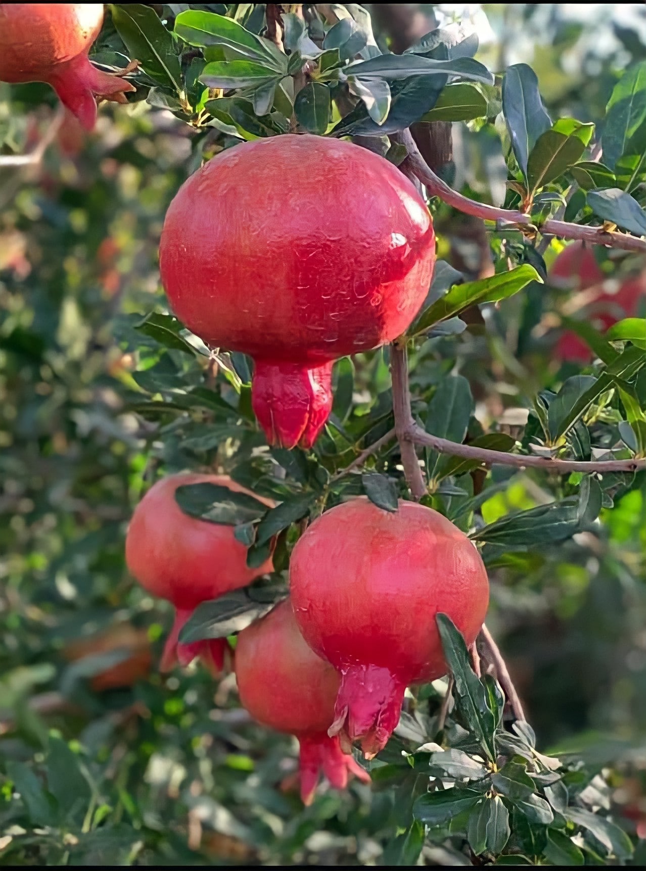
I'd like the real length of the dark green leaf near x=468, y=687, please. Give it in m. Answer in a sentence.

Taking its longest dimension, the dark green leaf near x=468, y=687 measures about 0.057 meters.

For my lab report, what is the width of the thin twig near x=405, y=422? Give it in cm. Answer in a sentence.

The real width of the thin twig near x=405, y=422 is roughly 0.7 centimeters.

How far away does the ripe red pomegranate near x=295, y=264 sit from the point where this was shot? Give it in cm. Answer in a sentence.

The distance from the camera to the ripe red pomegranate near x=295, y=264 is 46.9 centimeters.

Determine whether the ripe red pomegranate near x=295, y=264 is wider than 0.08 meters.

yes

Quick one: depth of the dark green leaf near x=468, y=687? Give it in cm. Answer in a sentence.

The dark green leaf near x=468, y=687 appears at a camera distance of 52.4 centimeters.

